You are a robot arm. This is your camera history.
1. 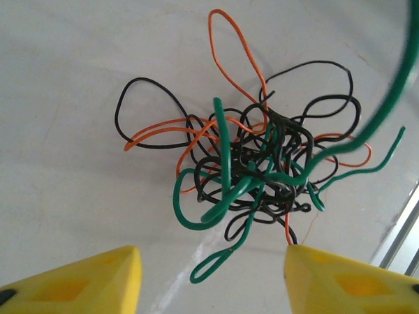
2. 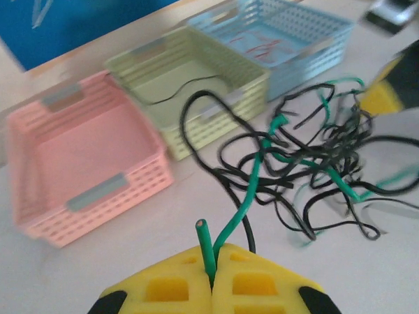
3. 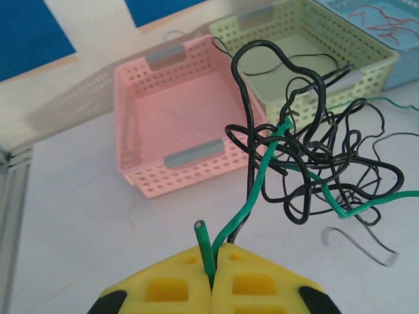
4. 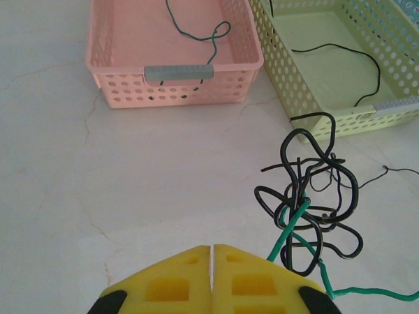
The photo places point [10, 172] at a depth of 12.7 inches.
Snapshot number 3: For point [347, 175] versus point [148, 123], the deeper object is point [148, 123].
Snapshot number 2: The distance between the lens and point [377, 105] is 11.1 inches.
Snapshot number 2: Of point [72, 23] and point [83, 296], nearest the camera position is point [83, 296].
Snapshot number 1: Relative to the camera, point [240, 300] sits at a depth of 7.6 inches.
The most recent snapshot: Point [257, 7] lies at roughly 16.1 inches from the camera.
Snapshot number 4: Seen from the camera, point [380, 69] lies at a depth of 17.8 inches.
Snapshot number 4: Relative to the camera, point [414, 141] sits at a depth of 15.7 inches.
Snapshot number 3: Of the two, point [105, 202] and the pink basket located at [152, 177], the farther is point [105, 202].
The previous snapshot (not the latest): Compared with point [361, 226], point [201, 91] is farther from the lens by 9.1 inches.
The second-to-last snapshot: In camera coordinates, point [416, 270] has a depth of 11.2 inches.
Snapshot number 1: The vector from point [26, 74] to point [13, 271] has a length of 4.4 inches.
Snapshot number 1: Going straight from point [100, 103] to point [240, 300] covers 6.4 inches.
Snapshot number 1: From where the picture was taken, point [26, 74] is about 6.0 inches away.
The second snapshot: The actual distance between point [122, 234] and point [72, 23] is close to 16.0 inches.
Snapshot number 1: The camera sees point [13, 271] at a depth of 5.9 inches.
